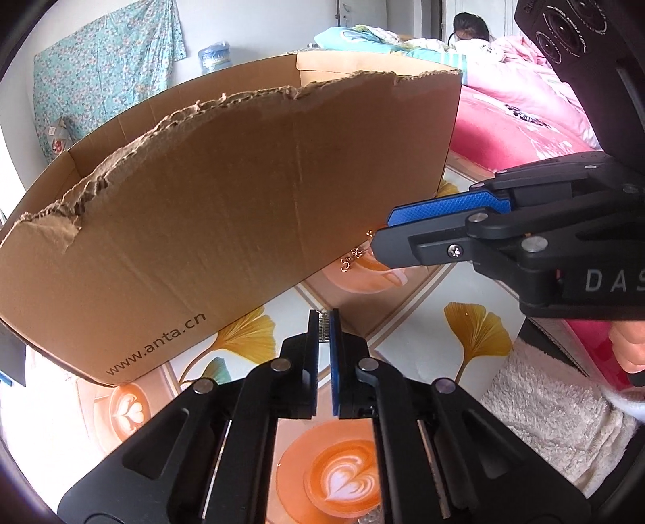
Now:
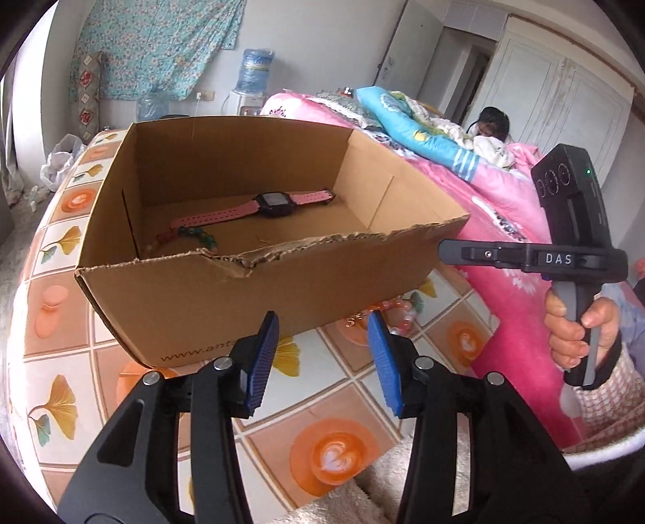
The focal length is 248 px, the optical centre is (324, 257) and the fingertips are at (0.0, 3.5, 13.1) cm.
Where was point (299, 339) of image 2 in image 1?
[272, 308]
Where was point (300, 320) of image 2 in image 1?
[253, 280]
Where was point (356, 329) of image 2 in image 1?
[353, 271]
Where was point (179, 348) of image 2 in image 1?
[117, 356]
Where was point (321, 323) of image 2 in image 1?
[300, 276]
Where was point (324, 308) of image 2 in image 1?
[287, 248]
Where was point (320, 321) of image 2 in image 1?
[295, 272]
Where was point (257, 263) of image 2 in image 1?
[83, 203]
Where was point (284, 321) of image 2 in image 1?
[228, 286]
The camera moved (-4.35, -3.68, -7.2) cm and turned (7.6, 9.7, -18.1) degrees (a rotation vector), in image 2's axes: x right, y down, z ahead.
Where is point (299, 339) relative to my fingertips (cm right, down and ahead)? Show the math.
In image 1: (272, 308)
Lens distortion: small
Corrected for the turn = (272, 308) rotated by (-7.6, -9.7, 18.1) degrees = (204, 319)
Shift in x = 204 - 299 = -95 px
Pixels from centre = 204 - 324 = -120 px
Depth = (focal length * move right - pixels from centre * move ahead) / shift = (248 * (-4.35) - (-120) * (-7.2)) / (-95) = (-1078.8 - 864) / (-95) = -1942.8 / (-95) = 20.5 cm
Right of the camera: about -2.1 cm
Down from the camera: about 7.1 cm
Offset = (right, down, depth) - fingertips = (-2.1, 7.1, 20.5) - (0.0, 3.5, 13.1) = (-2.1, 3.6, 7.4) cm
Between the fingers? no
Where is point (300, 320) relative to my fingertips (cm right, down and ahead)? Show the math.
In image 1: (253, 280)
Lens distortion: small
Corrected for the turn = (253, 280) rotated by (-7.6, -9.7, 18.1) degrees = (194, 284)
Shift in x = 194 - 300 = -106 px
Pixels from centre = 194 - 324 = -130 px
Depth = (focal length * move right - pixels from centre * move ahead) / shift = (248 * (-4.35) - (-130) * (-7.2)) / (-106) = (-1078.8 - 936) / (-106) = -2014.8 / (-106) = 19.0 cm
Right of the camera: about -1.8 cm
Down from the camera: about 5.0 cm
Offset = (right, down, depth) - fingertips = (-1.8, 5.0, 19.0) - (0.0, 3.5, 13.1) = (-1.8, 1.5, 5.9) cm
Between the fingers? no
